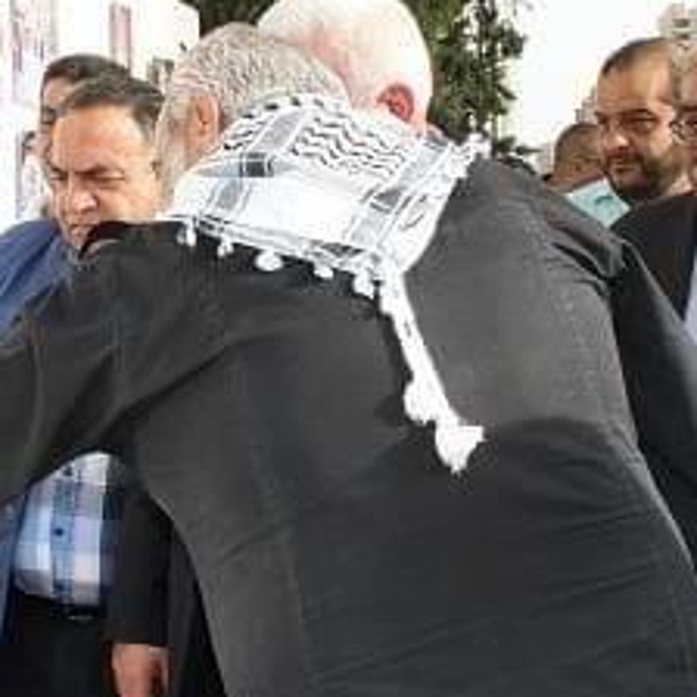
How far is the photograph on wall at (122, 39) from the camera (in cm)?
719.1
